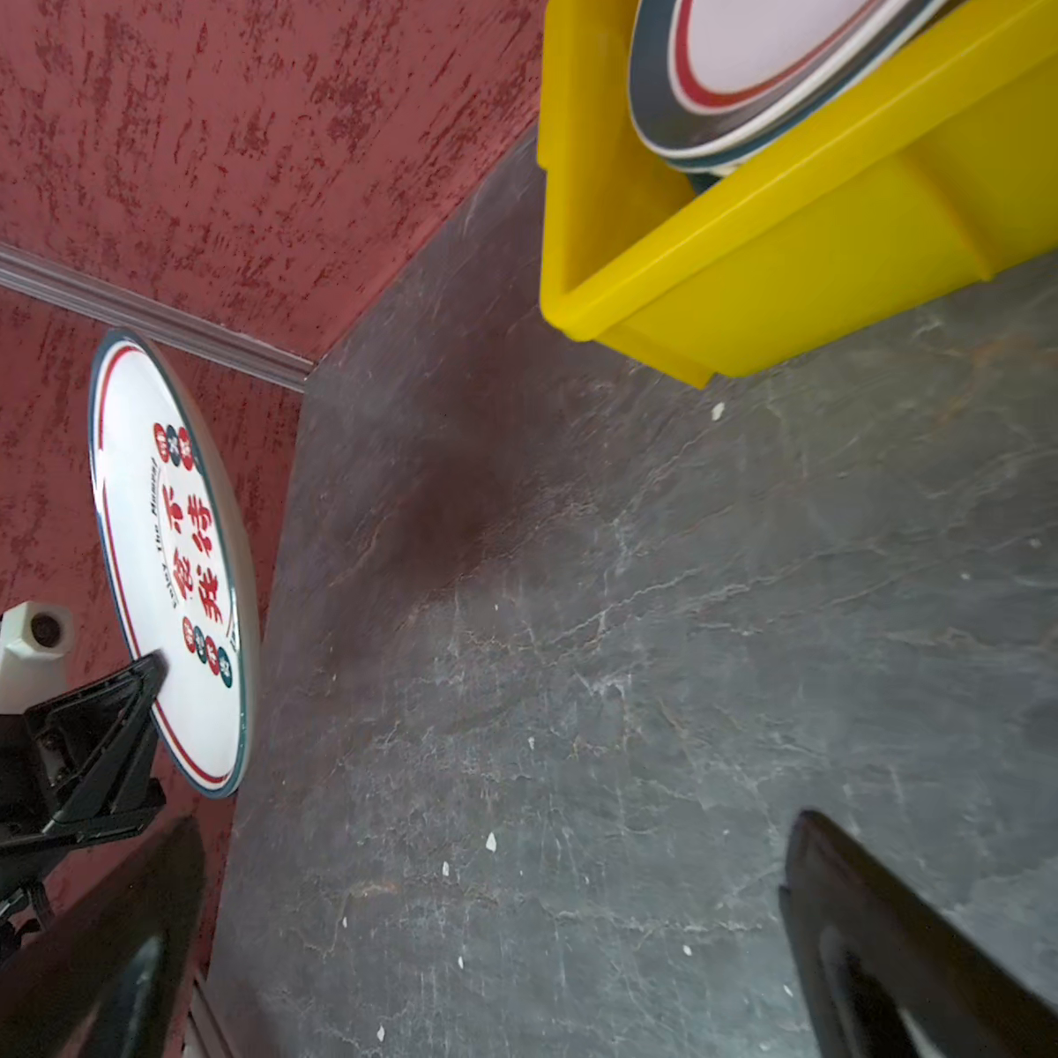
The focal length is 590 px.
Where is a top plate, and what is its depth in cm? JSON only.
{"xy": [175, 541], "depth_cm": 29.9}
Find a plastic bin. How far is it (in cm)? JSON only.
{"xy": [1051, 115], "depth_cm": 12.7}
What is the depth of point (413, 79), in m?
0.471
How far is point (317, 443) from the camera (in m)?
0.748
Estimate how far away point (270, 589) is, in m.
0.811
